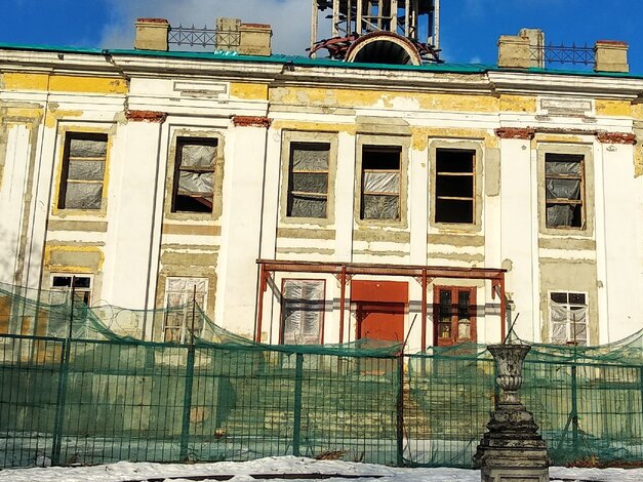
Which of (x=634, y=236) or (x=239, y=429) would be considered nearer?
(x=239, y=429)

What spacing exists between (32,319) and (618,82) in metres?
16.6

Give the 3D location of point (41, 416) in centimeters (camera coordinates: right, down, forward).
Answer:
(-443, 277, 1539)

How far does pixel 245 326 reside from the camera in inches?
963

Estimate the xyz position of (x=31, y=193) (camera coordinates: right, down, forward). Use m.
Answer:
(-7.69, -1.29, 25.38)

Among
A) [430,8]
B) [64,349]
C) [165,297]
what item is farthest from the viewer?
[430,8]

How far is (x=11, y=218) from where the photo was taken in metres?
25.2

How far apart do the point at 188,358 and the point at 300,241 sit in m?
10.0

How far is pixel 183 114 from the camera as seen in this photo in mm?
25621

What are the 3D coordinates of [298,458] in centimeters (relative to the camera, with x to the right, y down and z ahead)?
(-35, 350, 1547)

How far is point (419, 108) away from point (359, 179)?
2663mm

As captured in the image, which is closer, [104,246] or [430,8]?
[104,246]

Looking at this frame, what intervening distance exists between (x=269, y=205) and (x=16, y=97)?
24.6 feet

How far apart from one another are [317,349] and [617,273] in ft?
39.4

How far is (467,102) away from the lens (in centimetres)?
2596

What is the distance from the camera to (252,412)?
16.2 meters

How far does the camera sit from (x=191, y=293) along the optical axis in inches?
977

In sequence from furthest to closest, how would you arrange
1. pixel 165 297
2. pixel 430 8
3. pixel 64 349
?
pixel 430 8 > pixel 165 297 > pixel 64 349

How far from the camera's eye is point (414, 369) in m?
17.4

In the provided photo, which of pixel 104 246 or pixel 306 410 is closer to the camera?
pixel 306 410

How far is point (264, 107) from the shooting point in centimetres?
2562

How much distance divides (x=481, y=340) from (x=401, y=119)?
644 centimetres

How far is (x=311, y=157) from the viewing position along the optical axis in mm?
26047
